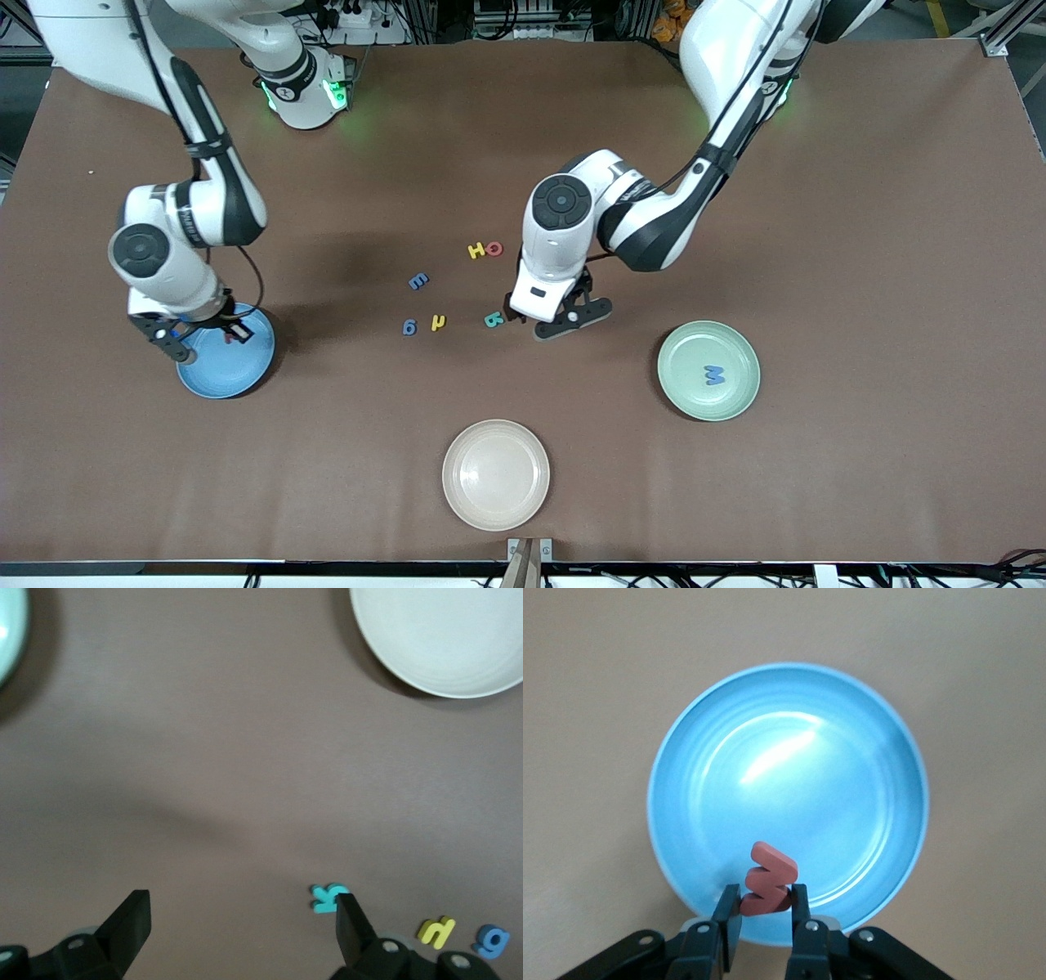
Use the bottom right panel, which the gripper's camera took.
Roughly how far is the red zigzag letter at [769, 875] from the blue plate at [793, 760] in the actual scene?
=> 114 millimetres
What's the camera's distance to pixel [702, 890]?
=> 223 millimetres
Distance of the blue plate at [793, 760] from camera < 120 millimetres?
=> nope
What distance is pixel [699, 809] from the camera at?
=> 233 millimetres
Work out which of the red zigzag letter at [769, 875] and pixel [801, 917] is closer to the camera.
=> pixel [801, 917]
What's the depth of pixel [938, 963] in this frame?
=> 258 millimetres
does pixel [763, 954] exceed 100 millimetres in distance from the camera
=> yep
